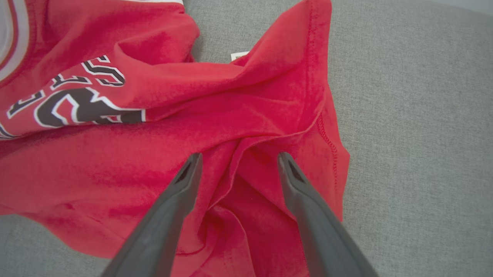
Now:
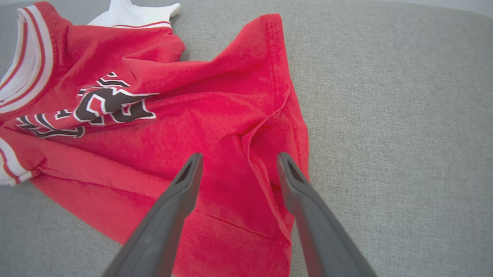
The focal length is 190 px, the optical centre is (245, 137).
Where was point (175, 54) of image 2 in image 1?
[187, 44]
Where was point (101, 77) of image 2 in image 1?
[90, 59]
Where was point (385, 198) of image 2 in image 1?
[429, 249]
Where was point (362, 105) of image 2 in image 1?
[412, 131]
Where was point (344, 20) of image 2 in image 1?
[393, 19]
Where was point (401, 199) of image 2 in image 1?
[444, 251]
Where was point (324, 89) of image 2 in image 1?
[369, 106]
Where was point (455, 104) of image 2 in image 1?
out of view
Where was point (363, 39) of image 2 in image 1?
[415, 47]
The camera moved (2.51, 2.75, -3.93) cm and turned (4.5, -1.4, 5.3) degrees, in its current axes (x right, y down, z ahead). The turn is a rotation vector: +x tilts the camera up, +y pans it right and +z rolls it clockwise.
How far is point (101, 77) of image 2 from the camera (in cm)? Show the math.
Match in image 1: (90, 59)
Lens distortion: too large to triangulate
Depth by eye: about 21.4 cm
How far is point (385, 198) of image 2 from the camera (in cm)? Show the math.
Match in image 1: (429, 249)
Lens distortion: too large to triangulate
Depth by eye: about 16.3 cm
